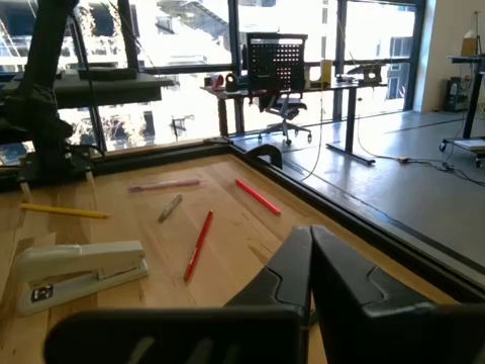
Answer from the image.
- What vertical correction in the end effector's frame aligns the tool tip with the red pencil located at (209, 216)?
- The gripper should go 171 millimetres down.
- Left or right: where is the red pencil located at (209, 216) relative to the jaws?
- Hmm, left.
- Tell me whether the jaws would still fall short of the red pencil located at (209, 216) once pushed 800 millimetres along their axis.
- No
